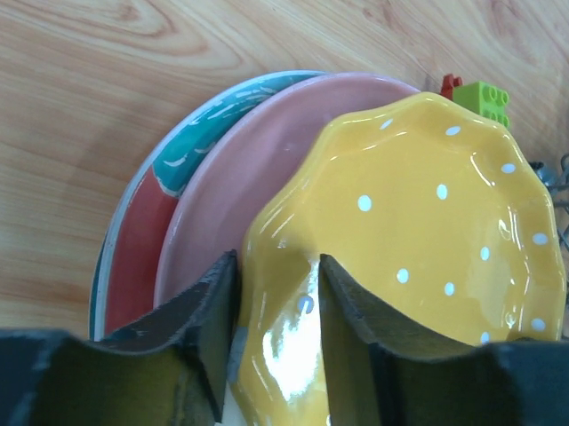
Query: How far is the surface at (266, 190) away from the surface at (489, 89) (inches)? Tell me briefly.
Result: 7.0 inches or so.
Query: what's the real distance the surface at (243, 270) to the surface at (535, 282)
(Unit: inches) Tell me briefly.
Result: 7.0 inches
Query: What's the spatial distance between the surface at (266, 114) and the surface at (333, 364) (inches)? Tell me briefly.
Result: roughly 3.5 inches
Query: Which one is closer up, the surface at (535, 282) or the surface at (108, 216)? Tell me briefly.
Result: Closer: the surface at (108, 216)
